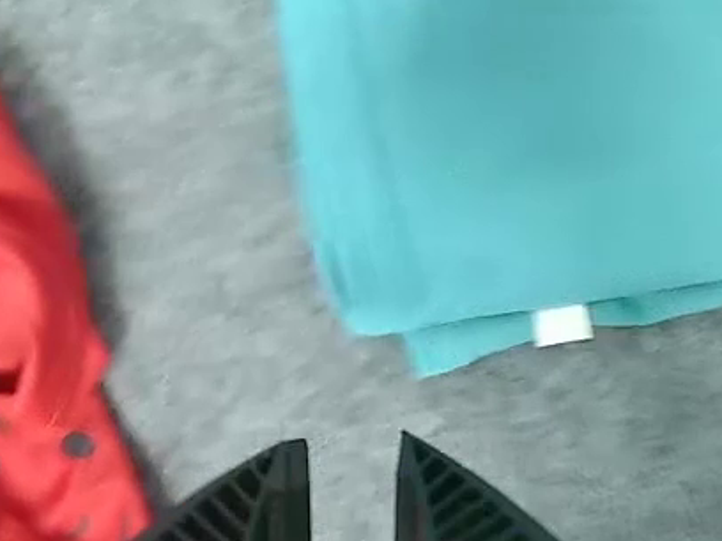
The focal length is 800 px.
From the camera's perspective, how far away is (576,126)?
23.1cm

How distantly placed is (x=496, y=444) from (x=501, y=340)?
35 mm

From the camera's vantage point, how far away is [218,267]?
24.4 cm

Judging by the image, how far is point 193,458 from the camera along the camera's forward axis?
0.809 ft

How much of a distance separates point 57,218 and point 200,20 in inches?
2.84

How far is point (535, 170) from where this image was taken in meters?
0.230

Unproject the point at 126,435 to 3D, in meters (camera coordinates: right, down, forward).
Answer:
(-0.074, 0.052, 0.248)

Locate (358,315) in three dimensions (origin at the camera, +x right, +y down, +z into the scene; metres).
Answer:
(-0.001, 0.013, 0.221)

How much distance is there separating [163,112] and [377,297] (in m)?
0.087

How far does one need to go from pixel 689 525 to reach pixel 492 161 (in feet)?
0.400

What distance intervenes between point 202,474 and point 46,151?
11.1 cm

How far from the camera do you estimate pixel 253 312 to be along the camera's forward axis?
0.798ft

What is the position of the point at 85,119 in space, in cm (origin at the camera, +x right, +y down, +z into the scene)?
(-8.3, -4.6, 24.6)

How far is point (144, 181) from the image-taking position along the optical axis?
24.5cm

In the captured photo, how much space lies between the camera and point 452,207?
227 mm

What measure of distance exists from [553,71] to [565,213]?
0.133ft

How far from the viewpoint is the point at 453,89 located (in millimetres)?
232

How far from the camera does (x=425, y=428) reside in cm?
24.1
